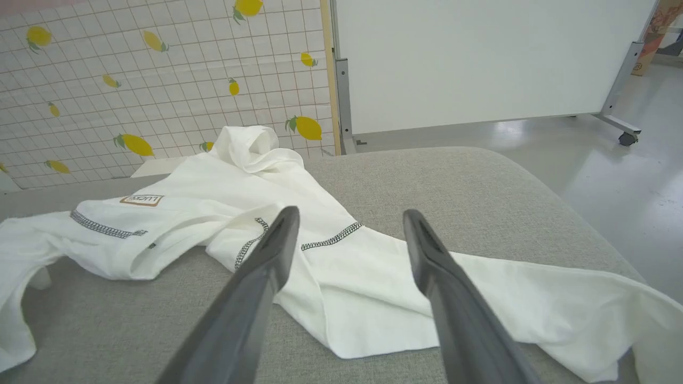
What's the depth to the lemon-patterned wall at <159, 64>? 0.735 meters
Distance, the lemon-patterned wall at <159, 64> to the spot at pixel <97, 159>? 0.461 meters
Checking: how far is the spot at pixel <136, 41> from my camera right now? 0.694 meters
